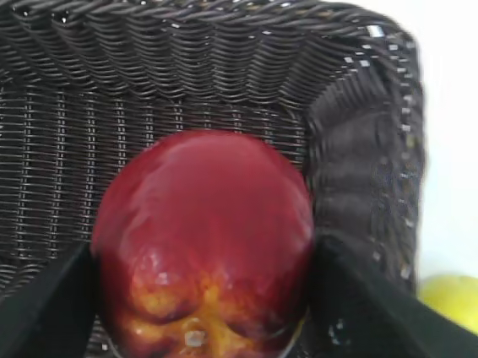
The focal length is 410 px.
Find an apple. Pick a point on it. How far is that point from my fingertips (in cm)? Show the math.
Where the fingertips would meet: at (205, 274), depth ≈ 12.1 cm
Apple: at (203, 254), depth ≈ 9.4 cm
Ahead = object depth − fingertip depth = 9.4 − 12.1 = -2.7 cm
Right of the fingertips ≈ 0.0 cm
Down from the fingertips ≈ -1.0 cm
Total distance = √(ahead² + right² + down²) = √((-2.7)² + 0.0² + (-1.0)²) = 2.9 cm
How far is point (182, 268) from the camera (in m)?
0.093
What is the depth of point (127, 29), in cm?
21.5
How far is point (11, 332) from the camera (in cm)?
7.6
